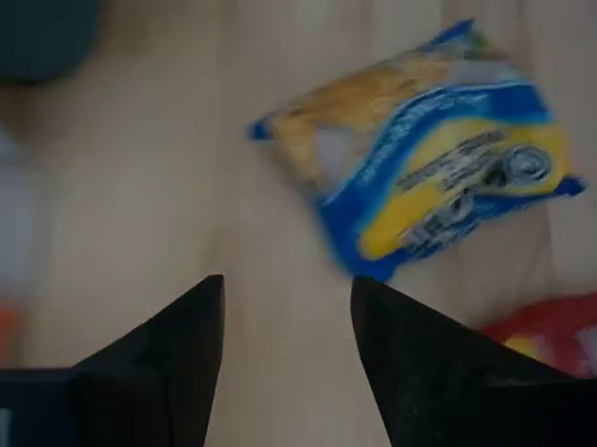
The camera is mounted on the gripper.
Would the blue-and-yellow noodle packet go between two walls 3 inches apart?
no
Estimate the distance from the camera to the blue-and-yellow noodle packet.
approx. 7.3 inches
